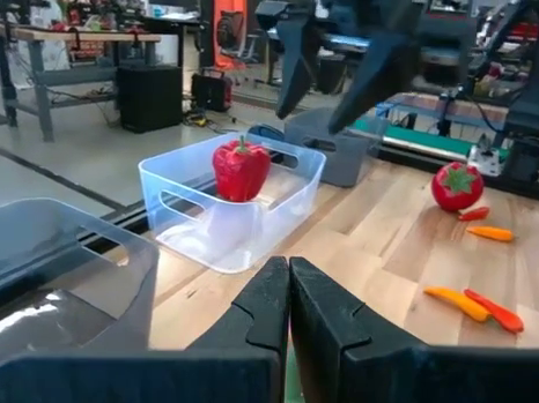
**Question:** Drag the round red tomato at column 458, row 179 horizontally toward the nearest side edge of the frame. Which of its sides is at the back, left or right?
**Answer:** left

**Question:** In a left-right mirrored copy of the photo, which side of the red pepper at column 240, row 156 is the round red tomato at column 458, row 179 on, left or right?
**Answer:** left

